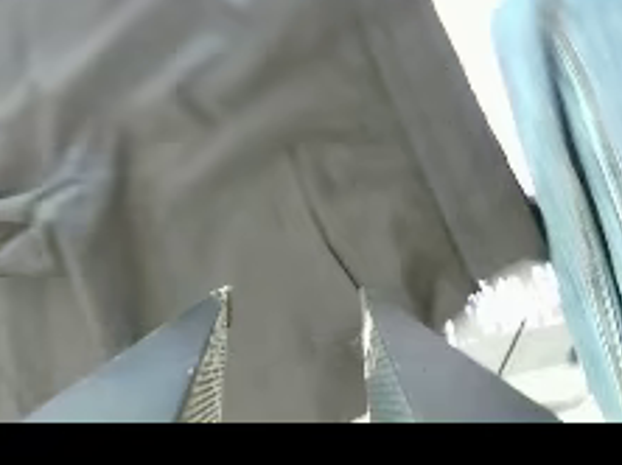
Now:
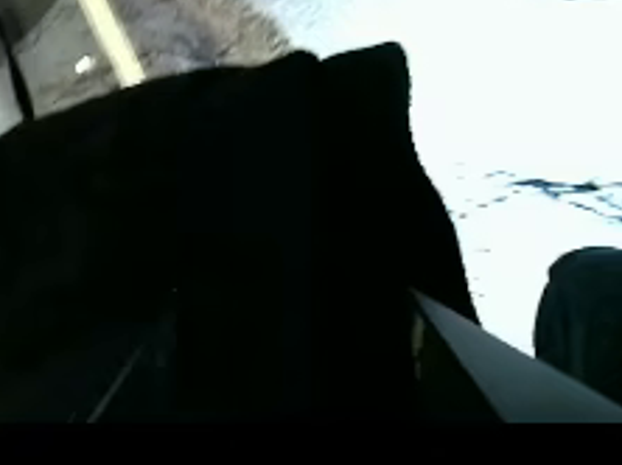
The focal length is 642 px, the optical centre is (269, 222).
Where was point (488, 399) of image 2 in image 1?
on the gripper
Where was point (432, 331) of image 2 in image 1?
on the gripper
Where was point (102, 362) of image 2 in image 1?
on the gripper
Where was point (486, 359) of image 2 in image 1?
on the gripper
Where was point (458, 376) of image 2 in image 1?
on the gripper
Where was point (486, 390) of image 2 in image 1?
on the gripper
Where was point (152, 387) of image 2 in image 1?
on the gripper
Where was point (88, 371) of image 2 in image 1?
on the gripper
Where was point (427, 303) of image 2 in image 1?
on the gripper
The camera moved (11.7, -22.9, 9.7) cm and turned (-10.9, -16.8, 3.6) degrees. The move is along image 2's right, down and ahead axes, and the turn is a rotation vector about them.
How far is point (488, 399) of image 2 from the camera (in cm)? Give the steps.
Same point in image 1: it moves with the camera, so can't triangulate
Estimated depth ≈ 11.8 cm
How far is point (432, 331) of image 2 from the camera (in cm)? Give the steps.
Same point in image 1: it moves with the camera, so can't triangulate
Estimated depth ≈ 14.7 cm
